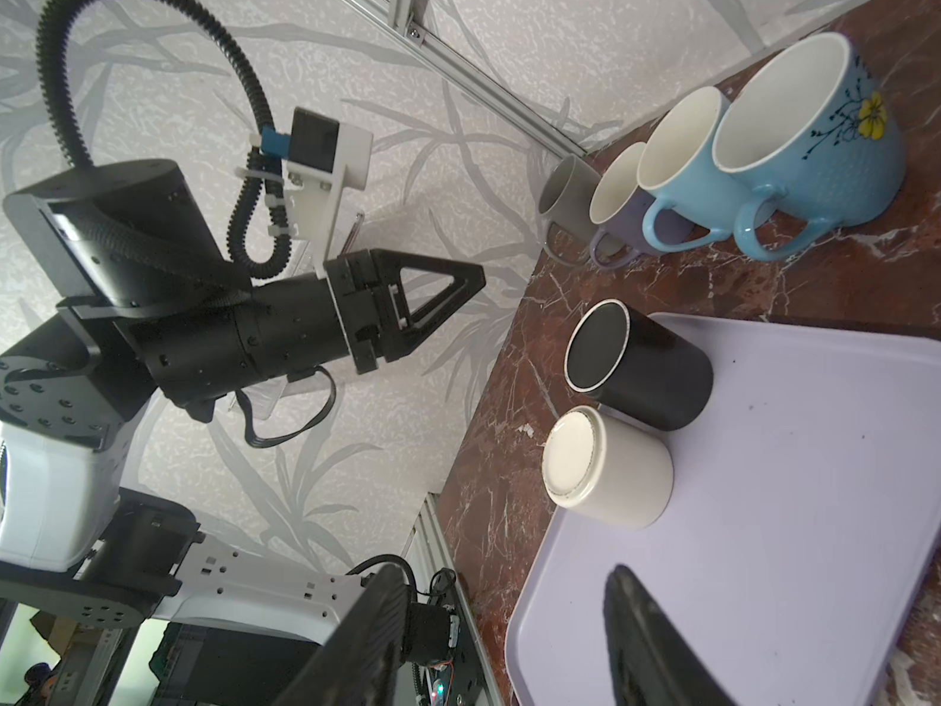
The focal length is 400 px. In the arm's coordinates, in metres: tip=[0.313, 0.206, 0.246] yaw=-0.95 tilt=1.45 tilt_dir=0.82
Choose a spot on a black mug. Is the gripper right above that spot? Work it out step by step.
Black mug: at (633, 365)
Going straight down, the gripper lands at: (940, 703)
Error right in the image ≈ -0.033 m
Error up in the image ≈ 0.189 m
Image right, in the arm's axes = (cos(yaw), sin(yaw)) = (cos(-0.95), sin(-0.95)) = (0.582, -0.813)
Image up, in the arm's axes = (-sin(yaw), cos(yaw)) = (0.813, 0.582)
Move = error right × image right + error up × image up = -0.033 × (0.582, -0.813) + 0.189 × (0.813, 0.582) = (0.134, 0.137) m
Goal = tip + move = (0.313, 0.206) + (0.134, 0.137) = (0.447, 0.343) m
Distance to move = √(0.134² + 0.137²) = 0.192 m
Lined up (within 0.02 m)? 0.192 ≥ 0.02, so no
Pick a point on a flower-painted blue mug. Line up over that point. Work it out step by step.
Flower-painted blue mug: at (808, 137)
Going straight down, the gripper lands at: (940, 703)
Error right in the image ≈ 0.130 m, after correcting for the viewing angle (in raw pixels, the point is left of the landing spot)
Error up in the image ≈ 0.207 m
Image right, in the arm's axes = (cos(yaw), sin(yaw)) = (cos(-0.95), sin(-0.95)) = (0.582, -0.813)
Image up, in the arm's axes = (-sin(yaw), cos(yaw)) = (0.813, 0.582)
Move = error right × image right + error up × image up = 0.130 × (0.582, -0.813) + 0.207 × (0.813, 0.582) = (0.244, 0.015) m
Goal = tip + move = (0.313, 0.206) + (0.244, 0.015) = (0.557, 0.221) m
Distance to move = √(0.244² + 0.015²) = 0.244 m
Already lined up (within 0.02 m)? 0.244 ≥ 0.02, so no
